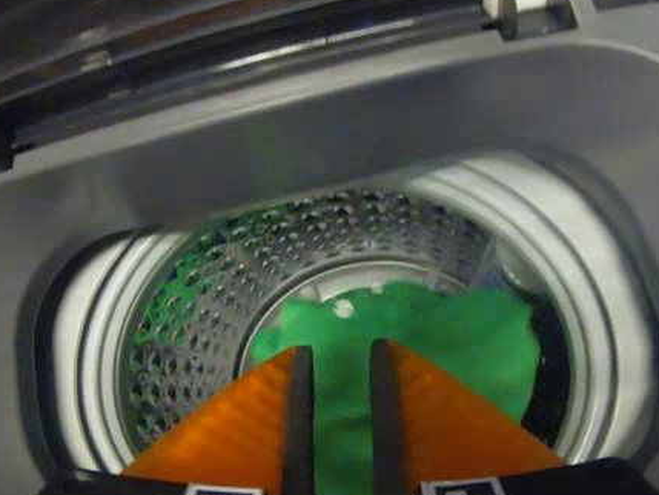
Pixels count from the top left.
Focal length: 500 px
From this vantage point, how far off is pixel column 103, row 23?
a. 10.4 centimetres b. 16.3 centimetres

b.

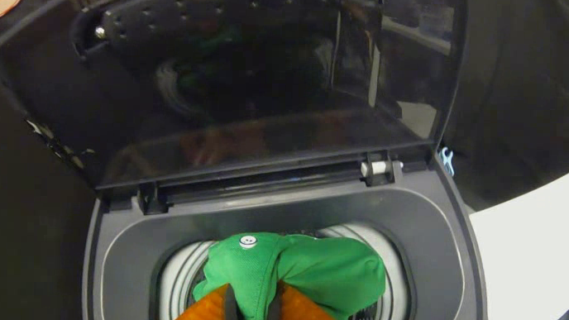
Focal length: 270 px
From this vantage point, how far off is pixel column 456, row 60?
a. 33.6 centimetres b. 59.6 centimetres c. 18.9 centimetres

c.

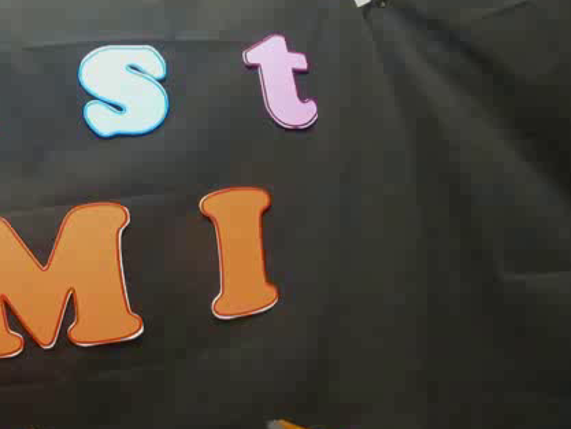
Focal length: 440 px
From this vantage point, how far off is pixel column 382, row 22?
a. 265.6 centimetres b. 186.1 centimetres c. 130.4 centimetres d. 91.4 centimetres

c.

